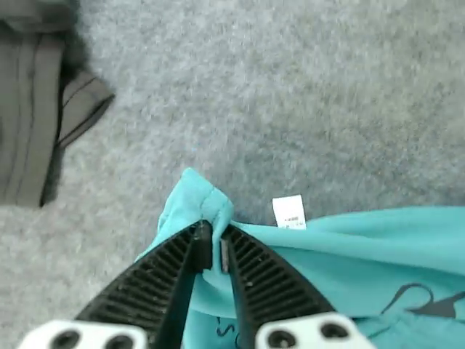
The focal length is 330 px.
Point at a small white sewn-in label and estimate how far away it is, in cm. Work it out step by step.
Position in the image: (290, 211)
Edge pixels: (274, 216), (303, 211)
Size in the image = √((303 - 274)² + (216 - 211)²) = 29 px
Real size ≈ 1.7 cm
Depth = focal length · real size / size in the image = 330 · 1.7 / 29 = 19.3 cm
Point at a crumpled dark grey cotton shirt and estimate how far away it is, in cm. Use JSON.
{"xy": [29, 102], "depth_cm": 16.1}
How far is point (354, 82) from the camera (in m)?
0.175
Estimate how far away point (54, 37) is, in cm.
15.5
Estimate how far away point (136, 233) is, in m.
0.190
